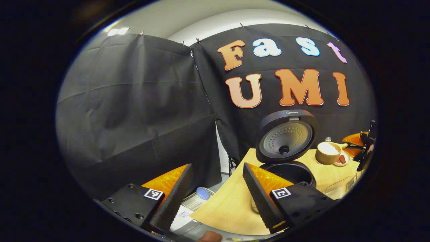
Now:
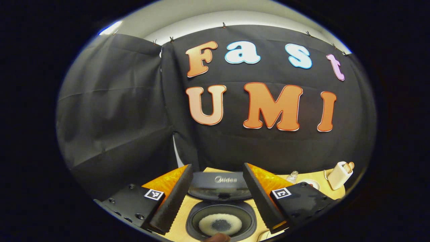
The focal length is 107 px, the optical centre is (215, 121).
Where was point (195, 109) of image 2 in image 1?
[236, 95]
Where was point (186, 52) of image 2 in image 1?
[218, 50]
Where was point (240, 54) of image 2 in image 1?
[264, 49]
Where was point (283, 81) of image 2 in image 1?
[302, 66]
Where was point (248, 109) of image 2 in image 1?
[282, 90]
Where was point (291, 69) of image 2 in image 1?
[306, 57]
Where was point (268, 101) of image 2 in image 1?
[295, 82]
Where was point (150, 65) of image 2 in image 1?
[186, 62]
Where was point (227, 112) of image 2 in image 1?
[265, 94]
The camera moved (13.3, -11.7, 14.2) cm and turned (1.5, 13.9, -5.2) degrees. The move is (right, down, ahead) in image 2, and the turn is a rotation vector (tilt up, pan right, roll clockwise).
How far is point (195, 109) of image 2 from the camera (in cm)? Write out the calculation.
Match in image 1: (236, 95)
Lens distortion: too large to triangulate
Depth by eye ≈ 79.5 cm
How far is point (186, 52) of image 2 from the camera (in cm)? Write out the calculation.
Match in image 1: (218, 50)
Lens distortion: too large to triangulate
Depth by eye ≈ 71.0 cm
